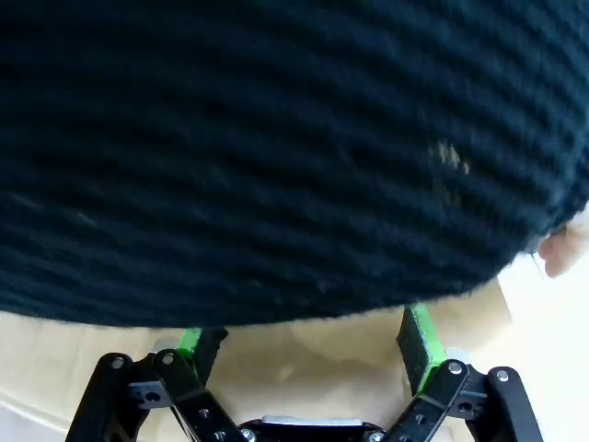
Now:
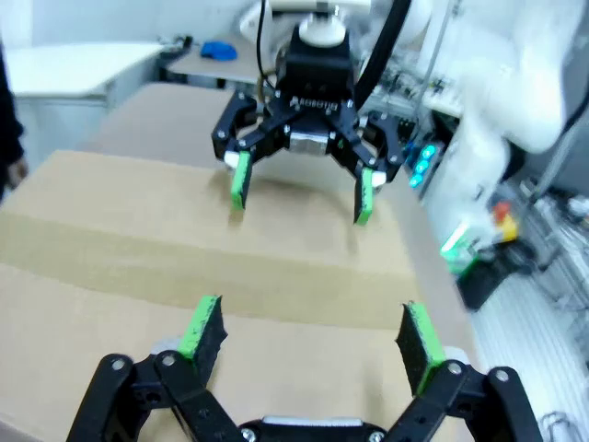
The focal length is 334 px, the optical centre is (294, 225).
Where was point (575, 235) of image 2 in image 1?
out of view
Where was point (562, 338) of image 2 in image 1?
out of view
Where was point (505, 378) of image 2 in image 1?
on the gripper
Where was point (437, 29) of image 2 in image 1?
out of view
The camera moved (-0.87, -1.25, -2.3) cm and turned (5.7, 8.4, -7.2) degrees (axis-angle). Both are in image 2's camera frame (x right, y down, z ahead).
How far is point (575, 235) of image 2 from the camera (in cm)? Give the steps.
In image 1: out of view, so can't triangulate
Estimated depth ~ 71.7 cm
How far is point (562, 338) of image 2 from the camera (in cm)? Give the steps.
In image 1: out of view, so can't triangulate
Estimated depth ~ 54.3 cm
